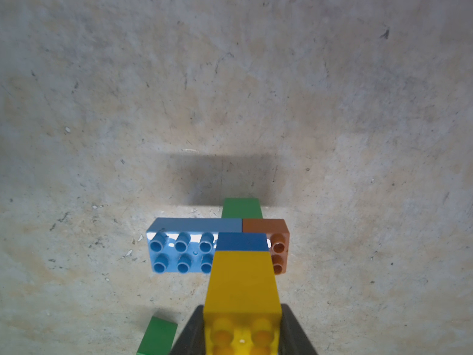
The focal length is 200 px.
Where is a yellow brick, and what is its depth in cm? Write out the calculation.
Location: (243, 312)
Edge pixels: (204, 306), (280, 306)
Size in the image = 280 - 204 = 76 px
Real size ≈ 3.2 cm
Depth = focal length × real size / size in the image = 200 × 3.2 / 76 = 8.4 cm
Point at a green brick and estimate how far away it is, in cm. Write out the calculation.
Location: (239, 207)
Edge pixels: (223, 208), (260, 208)
Size in the image = 260 - 223 = 37 px
Real size ≈ 3.2 cm
Depth = focal length × real size / size in the image = 200 × 3.2 / 37 = 17.3 cm
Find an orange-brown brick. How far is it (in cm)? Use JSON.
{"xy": [273, 227], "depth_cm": 14.6}
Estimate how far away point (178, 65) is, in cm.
15.3
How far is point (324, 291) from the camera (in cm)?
23.0
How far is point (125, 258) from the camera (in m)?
0.210
